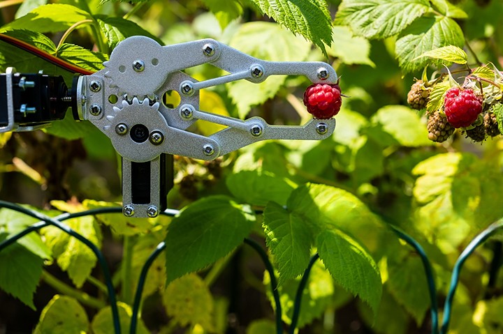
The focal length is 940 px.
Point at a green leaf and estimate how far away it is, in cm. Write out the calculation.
Location: (337, 213)
Endpoints: (292, 193), (386, 241)
Size in the image = sqrt((386 - 292)^2 + (241 - 193)^2) = 106 px
Real size: about 6.1 cm
Distance = focal length * real size / size in the image = 940 * 6.1 / 106 = 54.1 cm
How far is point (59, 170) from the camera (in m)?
0.689
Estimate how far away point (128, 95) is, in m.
0.460
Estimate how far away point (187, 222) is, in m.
0.541
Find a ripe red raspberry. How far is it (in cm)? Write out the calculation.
Location: (462, 107)
Endpoints: (456, 87), (466, 126)
Size in the image = sqrt((466 - 456)^2 + (126 - 87)^2) = 40 px
Real size: about 2.0 cm
Distance = focal length * real size / size in the image = 940 * 2.0 / 40 = 47.0 cm
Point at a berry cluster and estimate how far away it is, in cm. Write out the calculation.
Location: (455, 111)
Endpoints: (407, 95), (497, 123)
Size in the image = sqrt((497 - 407)^2 + (123 - 95)^2) = 94 px
Real size: about 4.8 cm
Distance = focal length * real size / size in the image = 940 * 4.8 / 94 = 48.0 cm
